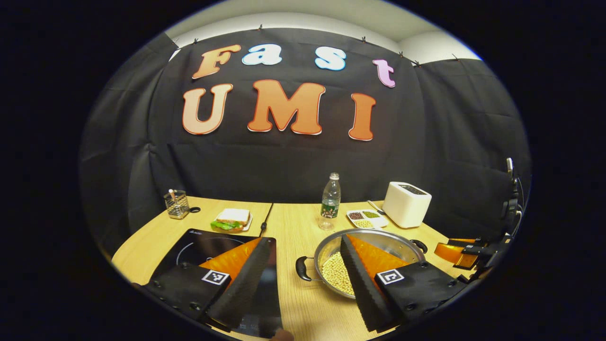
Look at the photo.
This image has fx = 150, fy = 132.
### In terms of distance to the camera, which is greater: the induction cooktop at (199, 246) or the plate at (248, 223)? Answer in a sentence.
The plate is the more distant one.

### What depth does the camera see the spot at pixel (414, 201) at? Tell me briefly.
Maybe 17.7 inches.

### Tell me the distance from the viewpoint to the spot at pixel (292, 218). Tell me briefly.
Roughly 24.9 inches.

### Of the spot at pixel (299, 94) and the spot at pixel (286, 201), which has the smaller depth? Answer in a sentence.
The spot at pixel (299, 94) is in front.

